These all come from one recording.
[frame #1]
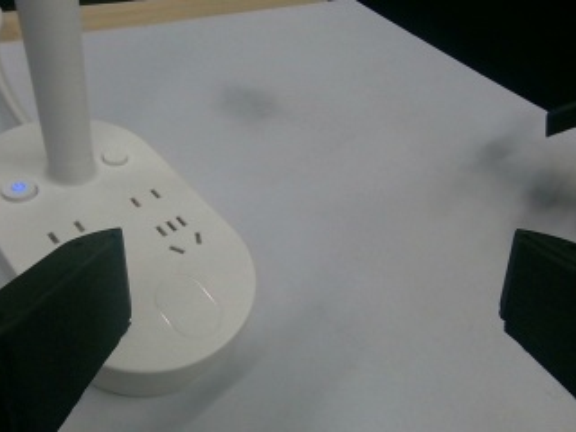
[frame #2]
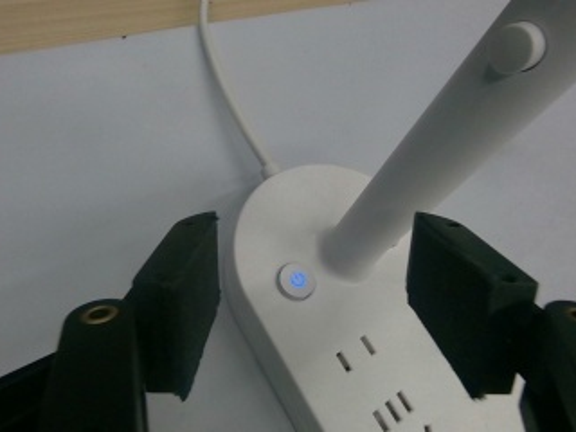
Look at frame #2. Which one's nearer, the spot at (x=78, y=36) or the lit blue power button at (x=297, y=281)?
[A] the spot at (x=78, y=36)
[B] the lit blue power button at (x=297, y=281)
[B] the lit blue power button at (x=297, y=281)
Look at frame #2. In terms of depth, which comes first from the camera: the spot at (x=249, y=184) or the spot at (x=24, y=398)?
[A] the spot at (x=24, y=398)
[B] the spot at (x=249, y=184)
[A] the spot at (x=24, y=398)
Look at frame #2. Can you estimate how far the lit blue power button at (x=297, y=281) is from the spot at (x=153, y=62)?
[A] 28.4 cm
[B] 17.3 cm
[B] 17.3 cm
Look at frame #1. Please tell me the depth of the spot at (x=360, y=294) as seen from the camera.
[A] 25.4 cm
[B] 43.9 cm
[A] 25.4 cm
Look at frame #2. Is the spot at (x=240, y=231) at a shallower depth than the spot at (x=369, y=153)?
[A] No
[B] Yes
[B] Yes
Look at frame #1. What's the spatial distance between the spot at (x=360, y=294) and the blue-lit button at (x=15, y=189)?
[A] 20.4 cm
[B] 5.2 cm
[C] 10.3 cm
[A] 20.4 cm
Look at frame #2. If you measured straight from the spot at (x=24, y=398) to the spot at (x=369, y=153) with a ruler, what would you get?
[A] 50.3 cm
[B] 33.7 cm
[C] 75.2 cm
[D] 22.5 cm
[D] 22.5 cm
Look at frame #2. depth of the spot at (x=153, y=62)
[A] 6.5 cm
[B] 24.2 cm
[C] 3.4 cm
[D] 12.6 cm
[B] 24.2 cm
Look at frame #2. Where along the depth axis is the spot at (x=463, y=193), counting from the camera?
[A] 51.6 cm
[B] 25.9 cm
[B] 25.9 cm
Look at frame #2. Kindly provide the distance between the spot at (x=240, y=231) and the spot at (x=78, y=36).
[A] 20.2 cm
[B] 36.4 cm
[A] 20.2 cm
